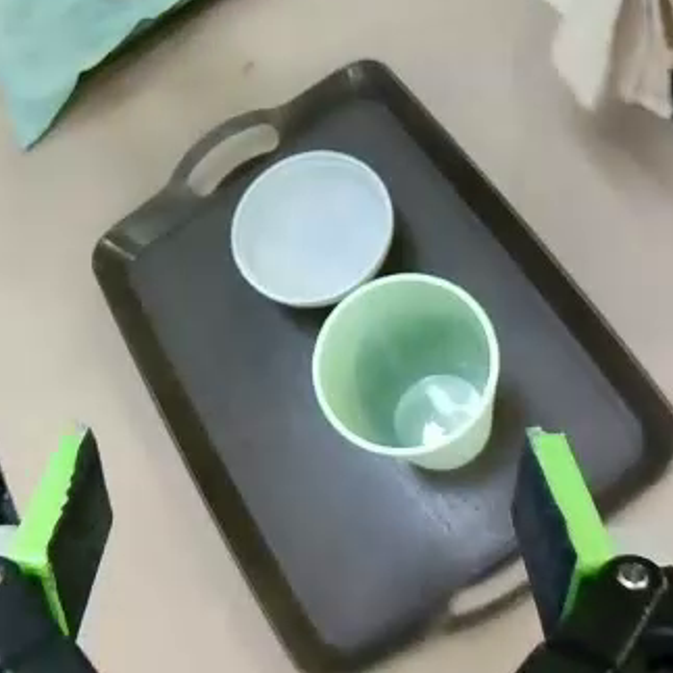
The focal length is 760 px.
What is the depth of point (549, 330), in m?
0.490
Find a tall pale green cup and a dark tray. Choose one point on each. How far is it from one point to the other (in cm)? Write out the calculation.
Tall pale green cup: pixel (405, 365), depth: about 45.2 cm
Dark tray: pixel (355, 542), depth: about 47.0 cm
Offset across the image: about 12.6 cm
Depth offset = 47.0 - 45.2 = 1.8 cm
Total distance = sqrt(offset across the image^2 + depth offset^2) = sqrt(12.6^2 + 1.8^2) = 12.7 cm
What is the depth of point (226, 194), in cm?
61.1
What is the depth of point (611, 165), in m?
0.526
